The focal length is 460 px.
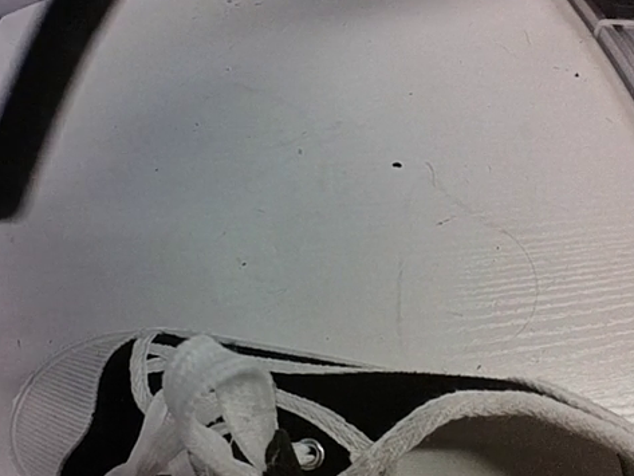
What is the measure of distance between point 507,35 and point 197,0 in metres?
0.28

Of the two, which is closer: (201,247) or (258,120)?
(201,247)

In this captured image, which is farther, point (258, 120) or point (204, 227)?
point (258, 120)

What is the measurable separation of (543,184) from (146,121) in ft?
0.84

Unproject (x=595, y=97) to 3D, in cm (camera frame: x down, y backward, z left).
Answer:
(-8.6, -24.7, -18.1)

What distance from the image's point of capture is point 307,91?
28.4cm

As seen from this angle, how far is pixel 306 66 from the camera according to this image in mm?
300

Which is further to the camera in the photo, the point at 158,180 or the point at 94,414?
the point at 158,180

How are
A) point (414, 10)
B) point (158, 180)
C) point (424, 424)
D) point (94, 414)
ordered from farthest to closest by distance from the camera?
point (414, 10) > point (158, 180) > point (94, 414) > point (424, 424)

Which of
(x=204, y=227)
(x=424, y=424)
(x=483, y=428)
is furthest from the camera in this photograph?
(x=204, y=227)

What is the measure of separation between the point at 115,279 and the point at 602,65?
342 mm

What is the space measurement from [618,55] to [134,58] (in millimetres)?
385

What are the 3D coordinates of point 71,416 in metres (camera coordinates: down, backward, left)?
(0.071, -0.149, 0.092)

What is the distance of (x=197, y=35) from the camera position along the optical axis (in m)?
0.35

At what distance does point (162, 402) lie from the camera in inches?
5.46

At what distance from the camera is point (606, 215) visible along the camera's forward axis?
0.669 feet

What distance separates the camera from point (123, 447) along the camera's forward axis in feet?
0.45

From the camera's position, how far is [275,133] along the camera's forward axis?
26.8 centimetres

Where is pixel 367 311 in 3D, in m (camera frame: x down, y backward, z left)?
(0.032, -0.199, -0.023)

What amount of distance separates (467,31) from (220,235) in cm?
22.8

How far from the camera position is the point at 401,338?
0.624ft

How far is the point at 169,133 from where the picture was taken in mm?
284

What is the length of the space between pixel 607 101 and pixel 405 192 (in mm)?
156
